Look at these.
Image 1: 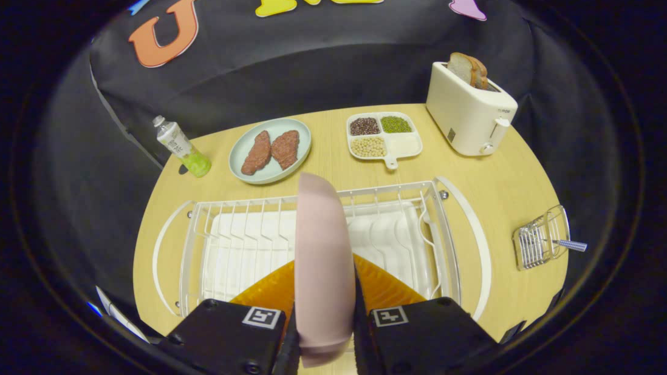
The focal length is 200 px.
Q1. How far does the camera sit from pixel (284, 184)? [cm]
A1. 39.0

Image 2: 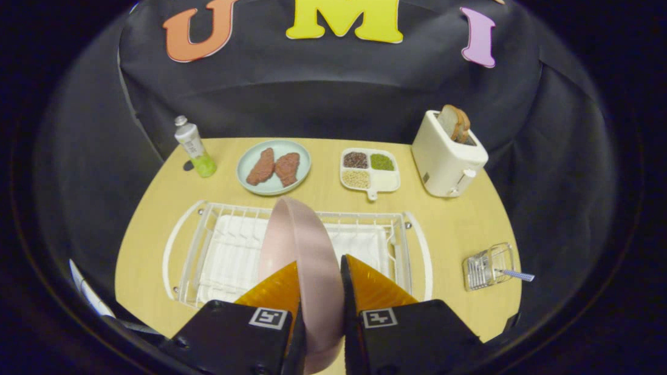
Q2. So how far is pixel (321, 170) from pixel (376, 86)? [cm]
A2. 36.8

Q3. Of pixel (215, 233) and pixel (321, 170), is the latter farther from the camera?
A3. Yes

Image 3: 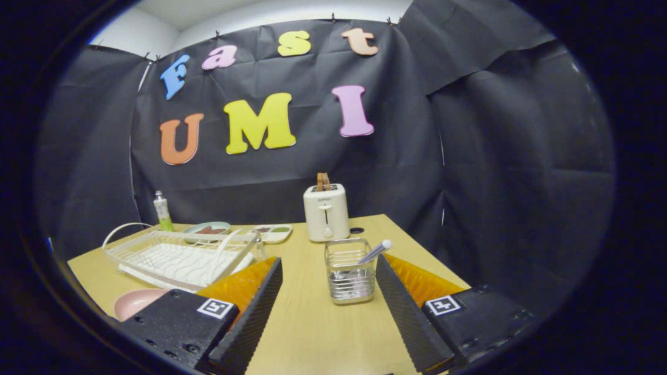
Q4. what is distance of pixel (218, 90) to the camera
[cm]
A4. 78.9

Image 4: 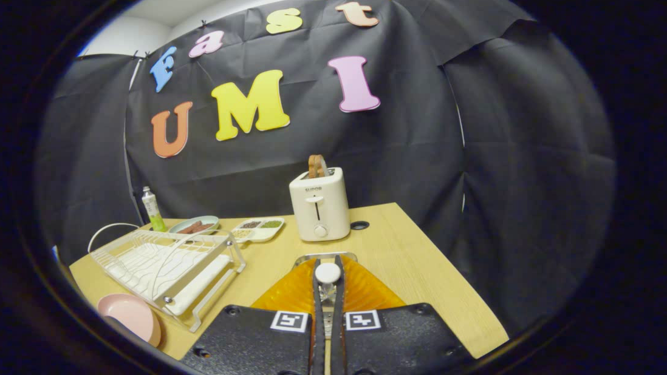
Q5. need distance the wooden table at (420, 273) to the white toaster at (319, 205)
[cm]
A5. 26.3

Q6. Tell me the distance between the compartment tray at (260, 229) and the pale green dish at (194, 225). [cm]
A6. 31.8

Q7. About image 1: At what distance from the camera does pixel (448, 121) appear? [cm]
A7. 36.0

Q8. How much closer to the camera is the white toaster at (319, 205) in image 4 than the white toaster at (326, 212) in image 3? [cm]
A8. 12.0

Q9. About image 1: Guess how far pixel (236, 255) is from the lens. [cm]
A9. 29.8

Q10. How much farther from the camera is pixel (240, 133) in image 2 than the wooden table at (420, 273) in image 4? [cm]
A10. 39.5

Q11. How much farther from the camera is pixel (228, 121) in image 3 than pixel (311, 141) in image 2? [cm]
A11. 18.6

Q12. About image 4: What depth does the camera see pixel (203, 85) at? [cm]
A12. 66.5

